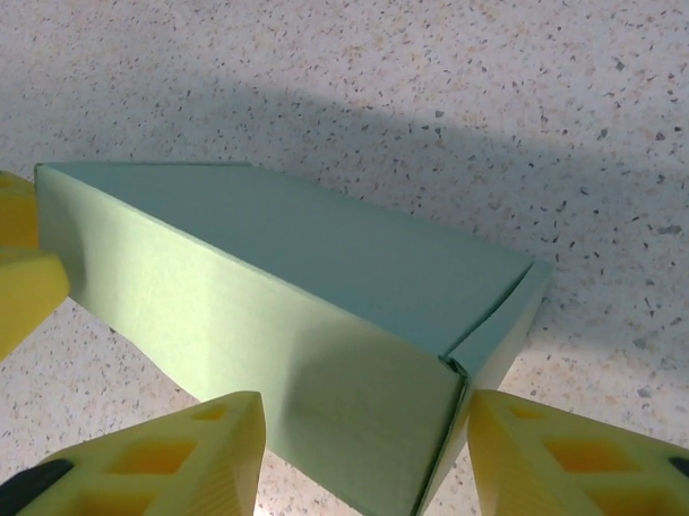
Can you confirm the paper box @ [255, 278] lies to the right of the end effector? Nope
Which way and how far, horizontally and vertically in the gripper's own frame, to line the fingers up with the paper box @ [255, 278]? Left by 0.025 meters, up by 0.021 meters
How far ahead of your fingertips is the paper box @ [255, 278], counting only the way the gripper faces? ~0.020 meters
